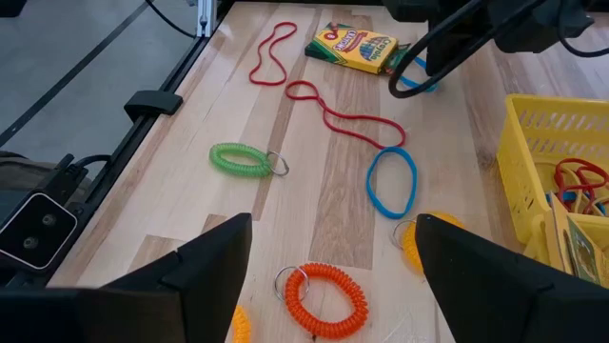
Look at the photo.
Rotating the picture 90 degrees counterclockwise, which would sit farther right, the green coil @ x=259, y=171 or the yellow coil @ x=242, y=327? the yellow coil
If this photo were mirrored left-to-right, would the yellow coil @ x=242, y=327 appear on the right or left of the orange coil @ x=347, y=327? right
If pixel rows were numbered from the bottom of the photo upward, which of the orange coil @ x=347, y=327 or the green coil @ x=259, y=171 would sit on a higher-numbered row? the green coil
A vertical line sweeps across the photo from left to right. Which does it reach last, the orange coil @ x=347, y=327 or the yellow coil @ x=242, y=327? the orange coil
